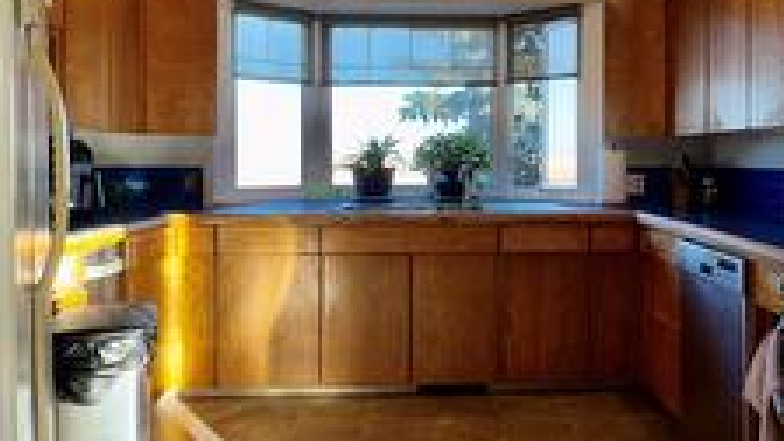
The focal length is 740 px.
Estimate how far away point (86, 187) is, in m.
3.377
